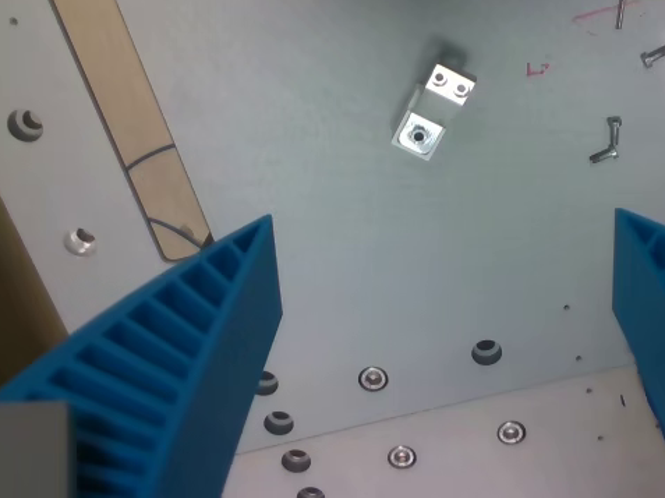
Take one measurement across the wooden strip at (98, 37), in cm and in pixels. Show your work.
Physical size ~ 2.7 cm
Edges: (72, 49), (126, 26)
Size in the image = sqrt((126 - 72)**2 + (49 - 26)**2) = 59 px
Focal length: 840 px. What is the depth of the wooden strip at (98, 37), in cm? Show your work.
Depth = focal length * physical size / size in the image = 840 * 2.7 / 59 = 38.4 cm
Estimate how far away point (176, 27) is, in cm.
38.1
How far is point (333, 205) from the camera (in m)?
0.417
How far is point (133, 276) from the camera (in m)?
0.430
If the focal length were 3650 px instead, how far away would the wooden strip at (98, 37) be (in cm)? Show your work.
Depth = focal length * physical size / size in the image = 3650 * 2.7 / 59 = 167.0 cm
